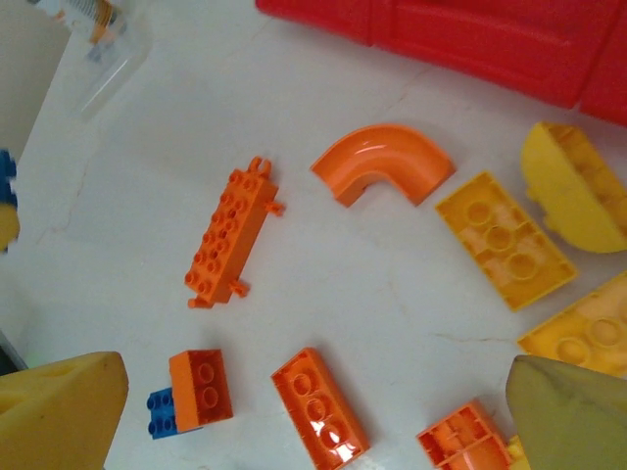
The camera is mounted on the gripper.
Q: Which would the camera see as farther away: point (254, 188) or the orange arch at pixel (385, 163)?
A: point (254, 188)
Q: Report the depth value at point (532, 272).
A: 0.171 metres
Q: Distance of point (532, 411) from the lens?
A: 0.084 metres
